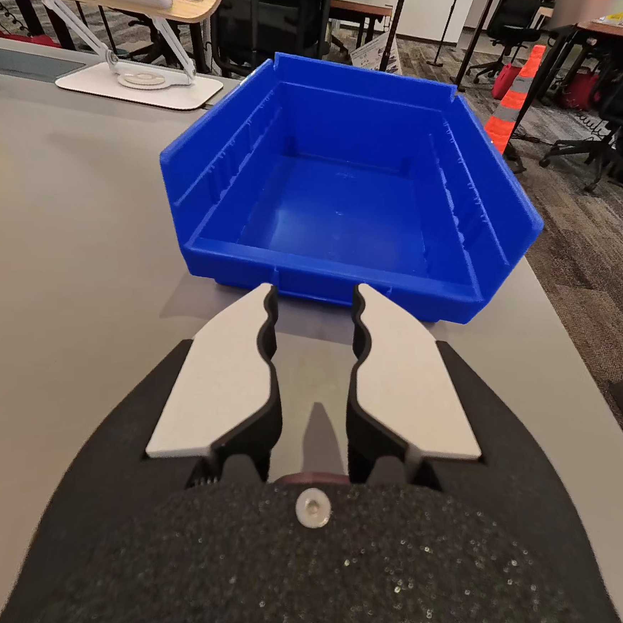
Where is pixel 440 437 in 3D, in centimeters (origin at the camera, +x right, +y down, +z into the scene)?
(2.9, 2.8, 6.5)

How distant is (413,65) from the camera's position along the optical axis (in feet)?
12.725

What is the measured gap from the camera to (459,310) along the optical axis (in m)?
0.195

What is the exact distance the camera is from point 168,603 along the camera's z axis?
0.132ft

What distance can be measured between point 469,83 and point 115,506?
16.611 feet

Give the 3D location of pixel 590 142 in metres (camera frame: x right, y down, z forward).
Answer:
(2.103, -1.272, 2.119)

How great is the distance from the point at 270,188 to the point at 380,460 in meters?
0.333

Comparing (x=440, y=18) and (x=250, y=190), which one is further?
(x=440, y=18)

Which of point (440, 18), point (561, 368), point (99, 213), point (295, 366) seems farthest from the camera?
point (440, 18)

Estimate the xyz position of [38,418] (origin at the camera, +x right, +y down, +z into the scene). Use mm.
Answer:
(-152, 60, 164)

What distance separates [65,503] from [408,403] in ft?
0.240

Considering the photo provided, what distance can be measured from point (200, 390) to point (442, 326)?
21.1 centimetres

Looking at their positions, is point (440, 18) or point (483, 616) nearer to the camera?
point (483, 616)

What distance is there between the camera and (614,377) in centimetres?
104.7

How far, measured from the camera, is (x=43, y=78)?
46.8cm

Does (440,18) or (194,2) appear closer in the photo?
(194,2)

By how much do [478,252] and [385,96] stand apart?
0.843 ft

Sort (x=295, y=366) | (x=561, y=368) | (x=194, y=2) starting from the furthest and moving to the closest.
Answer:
(x=194, y=2) → (x=561, y=368) → (x=295, y=366)

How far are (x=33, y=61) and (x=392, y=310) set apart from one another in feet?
2.582

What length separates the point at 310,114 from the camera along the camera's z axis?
1.186ft

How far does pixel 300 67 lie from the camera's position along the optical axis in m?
0.329

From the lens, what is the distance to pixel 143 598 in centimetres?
4.1

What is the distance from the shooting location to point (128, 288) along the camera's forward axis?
22.7 centimetres
